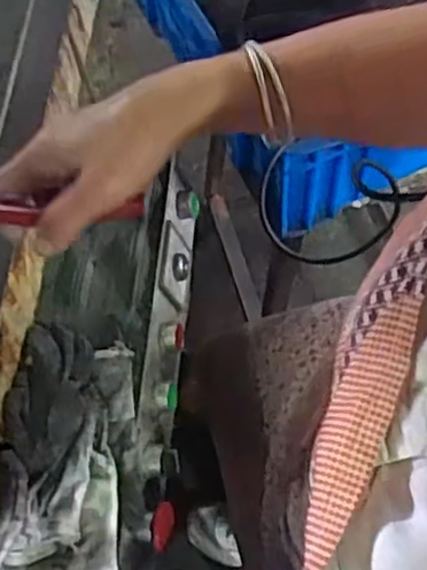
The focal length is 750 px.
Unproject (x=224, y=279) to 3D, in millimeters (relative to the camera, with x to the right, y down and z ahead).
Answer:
(22, -10, 1401)

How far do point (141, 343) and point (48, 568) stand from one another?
0.169m

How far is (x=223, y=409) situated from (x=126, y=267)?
0.370 meters

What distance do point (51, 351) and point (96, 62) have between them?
1.143 metres

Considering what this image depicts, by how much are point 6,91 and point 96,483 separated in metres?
0.273

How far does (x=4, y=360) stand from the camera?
1.724 feet

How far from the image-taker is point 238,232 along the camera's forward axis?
54.57 inches

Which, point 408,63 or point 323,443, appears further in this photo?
point 408,63

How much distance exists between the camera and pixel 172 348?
0.653m

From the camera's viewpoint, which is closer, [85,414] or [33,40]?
[85,414]

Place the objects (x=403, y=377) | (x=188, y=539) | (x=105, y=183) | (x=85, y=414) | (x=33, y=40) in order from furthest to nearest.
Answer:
(x=188, y=539) → (x=33, y=40) → (x=85, y=414) → (x=105, y=183) → (x=403, y=377)

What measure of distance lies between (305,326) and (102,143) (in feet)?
1.032

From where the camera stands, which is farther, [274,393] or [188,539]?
[188,539]

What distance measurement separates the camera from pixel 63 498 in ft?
1.726

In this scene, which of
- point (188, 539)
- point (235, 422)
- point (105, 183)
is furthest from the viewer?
point (188, 539)

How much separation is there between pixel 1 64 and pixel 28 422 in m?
0.242

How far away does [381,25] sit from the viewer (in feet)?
1.344

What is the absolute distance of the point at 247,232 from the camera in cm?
139.0

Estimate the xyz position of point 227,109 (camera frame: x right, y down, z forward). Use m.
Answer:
(0.008, -0.093, 0.398)

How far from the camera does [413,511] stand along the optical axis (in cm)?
25.7

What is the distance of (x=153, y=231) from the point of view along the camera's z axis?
24.35 inches

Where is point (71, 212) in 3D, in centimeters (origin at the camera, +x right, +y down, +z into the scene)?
(-7.4, -3.9, 40.2)

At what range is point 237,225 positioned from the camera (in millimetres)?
1380
